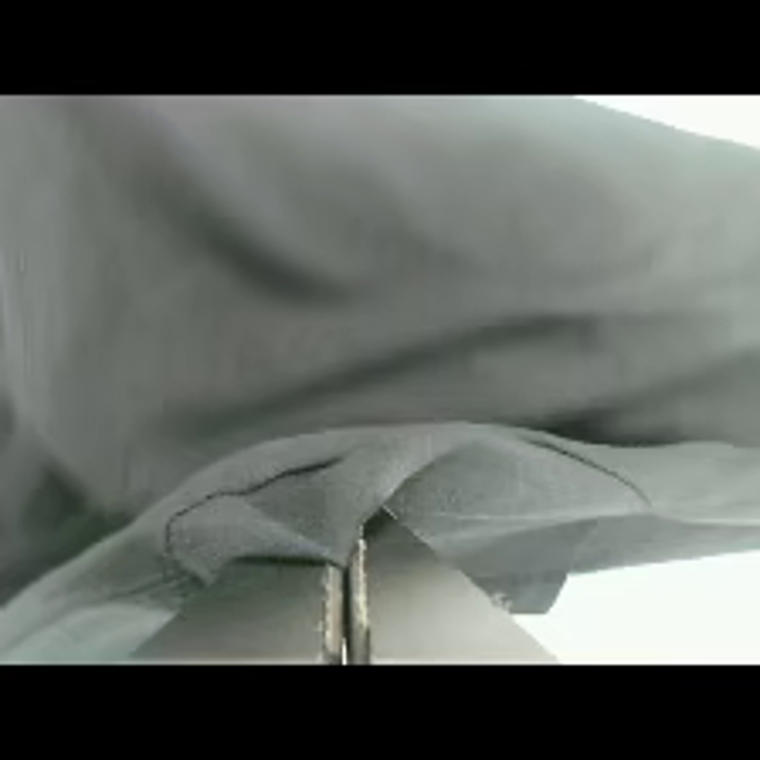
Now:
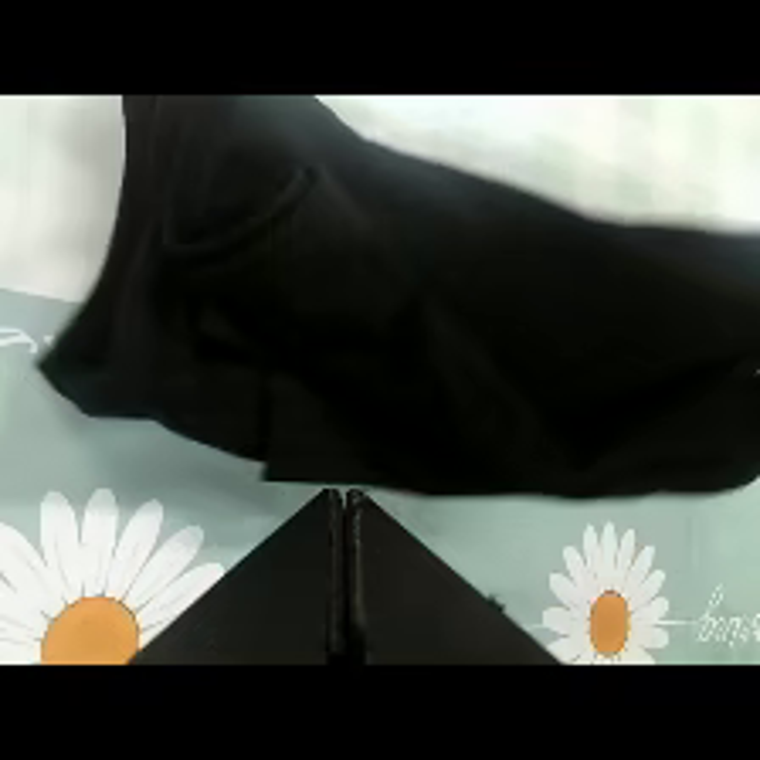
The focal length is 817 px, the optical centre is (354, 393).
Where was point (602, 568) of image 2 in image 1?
out of view
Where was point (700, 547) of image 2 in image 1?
out of view
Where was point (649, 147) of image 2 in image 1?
out of view
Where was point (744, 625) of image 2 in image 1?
out of view
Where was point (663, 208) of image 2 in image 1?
out of view
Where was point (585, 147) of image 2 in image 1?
out of view
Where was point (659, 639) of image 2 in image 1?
out of view
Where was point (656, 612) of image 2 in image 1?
out of view
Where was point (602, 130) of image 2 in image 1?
out of view
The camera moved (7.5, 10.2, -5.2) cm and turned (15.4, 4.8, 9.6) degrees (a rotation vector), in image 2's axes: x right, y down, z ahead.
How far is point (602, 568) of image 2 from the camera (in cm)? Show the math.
In image 1: out of view, so can't triangulate
Estimated depth ~ 48.4 cm
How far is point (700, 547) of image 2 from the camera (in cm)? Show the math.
In image 1: out of view, so can't triangulate
Estimated depth ~ 54.3 cm
